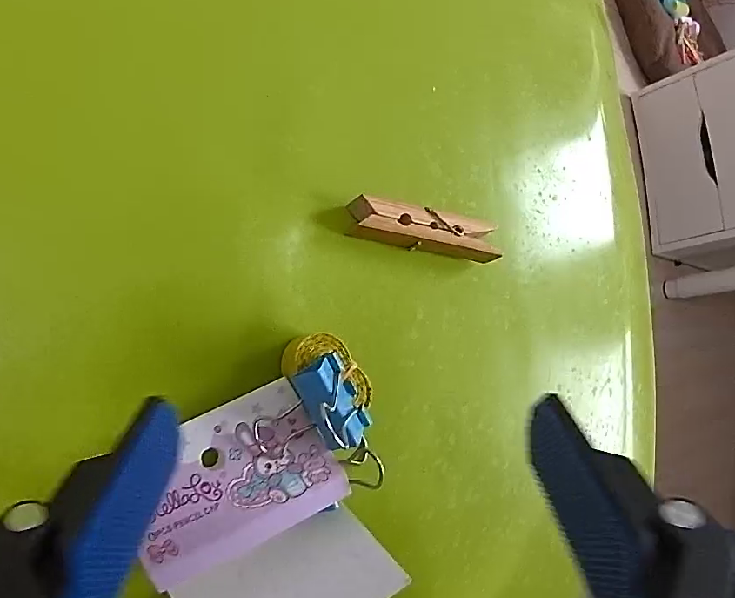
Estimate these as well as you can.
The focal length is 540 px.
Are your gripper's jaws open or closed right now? My gripper's jaws are open.
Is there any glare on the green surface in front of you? Yes, bright glare on the right
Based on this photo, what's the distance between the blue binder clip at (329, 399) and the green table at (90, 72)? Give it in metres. 0.124 m
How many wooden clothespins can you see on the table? There is one wooden clothespin.
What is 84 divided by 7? 12
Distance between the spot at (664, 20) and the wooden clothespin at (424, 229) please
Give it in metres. 1.201 m
